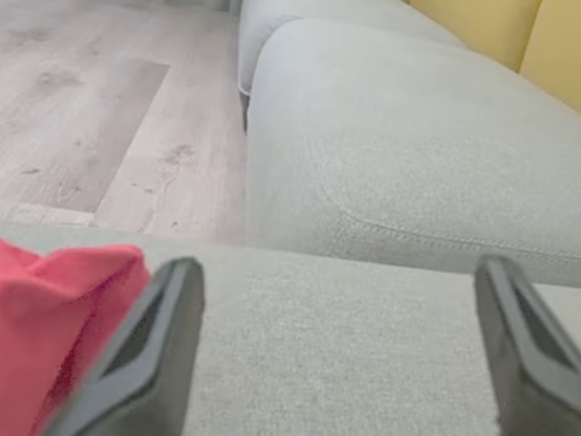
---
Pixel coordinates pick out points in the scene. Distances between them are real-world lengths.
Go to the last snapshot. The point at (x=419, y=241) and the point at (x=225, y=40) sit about 2.373 metres from each other.
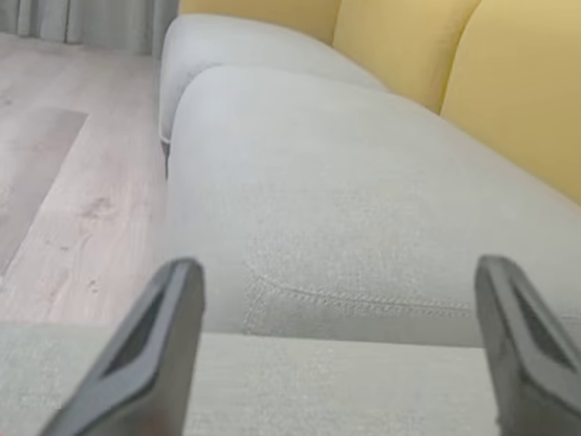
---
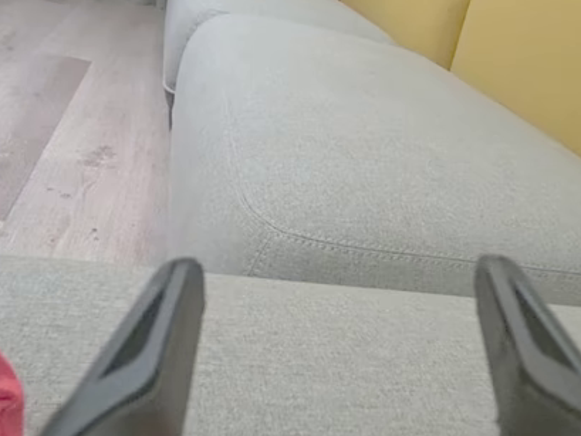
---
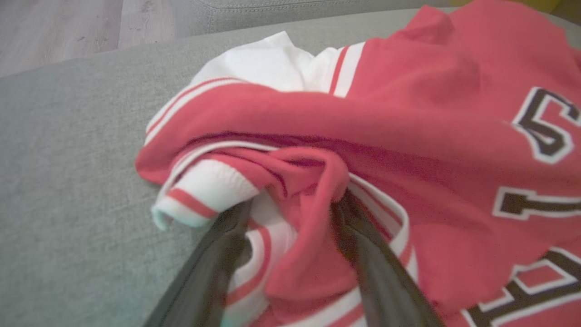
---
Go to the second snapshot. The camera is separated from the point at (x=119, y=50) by 3.465 metres.
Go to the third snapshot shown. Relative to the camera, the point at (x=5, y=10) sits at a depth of 2.607 metres.
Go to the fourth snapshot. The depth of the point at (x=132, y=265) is 0.083 metres.
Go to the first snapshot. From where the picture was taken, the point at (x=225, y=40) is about 2.837 metres away.
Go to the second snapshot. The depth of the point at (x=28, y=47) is 3.066 metres.
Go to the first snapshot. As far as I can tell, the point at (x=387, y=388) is 0.303 metres from the camera.
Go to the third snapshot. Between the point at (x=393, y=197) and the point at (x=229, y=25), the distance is 0.825 metres.
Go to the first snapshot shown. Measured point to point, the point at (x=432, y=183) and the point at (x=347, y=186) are 0.082 metres apart.
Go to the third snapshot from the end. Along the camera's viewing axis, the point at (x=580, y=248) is 0.759 metres out.
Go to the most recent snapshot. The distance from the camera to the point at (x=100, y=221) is 0.091 metres.
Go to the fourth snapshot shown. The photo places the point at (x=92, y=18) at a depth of 0.897 metres.
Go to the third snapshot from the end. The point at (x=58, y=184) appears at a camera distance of 1.607 metres.
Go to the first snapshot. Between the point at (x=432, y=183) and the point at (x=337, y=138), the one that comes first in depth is the point at (x=432, y=183).
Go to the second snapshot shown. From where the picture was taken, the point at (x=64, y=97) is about 2.382 metres away.
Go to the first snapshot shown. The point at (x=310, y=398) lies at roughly 0.289 metres from the camera.
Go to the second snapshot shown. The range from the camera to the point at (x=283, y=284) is 0.592 metres.
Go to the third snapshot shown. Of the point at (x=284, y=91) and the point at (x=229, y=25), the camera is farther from the point at (x=229, y=25).
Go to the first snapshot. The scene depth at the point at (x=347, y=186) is 0.663 metres.
